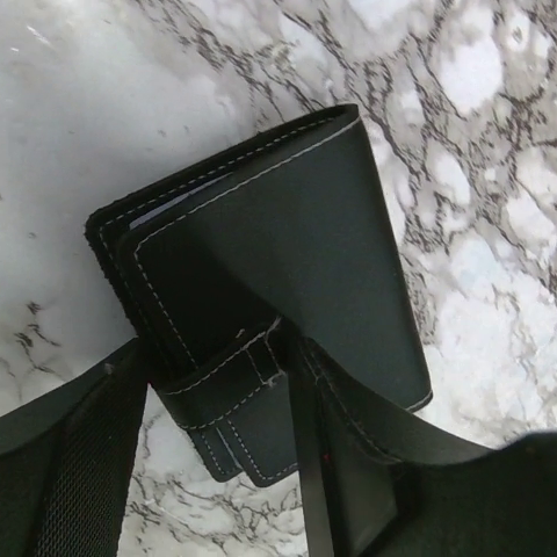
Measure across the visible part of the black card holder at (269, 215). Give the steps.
Physical size ≈ 7.5 cm
Edge pixels: (157, 356), (396, 251)
Apparent size = √((396 - 157)² + (356 - 251)²) = 261 px
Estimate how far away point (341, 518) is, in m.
0.071
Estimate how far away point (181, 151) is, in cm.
13.5
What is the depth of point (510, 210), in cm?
17.3
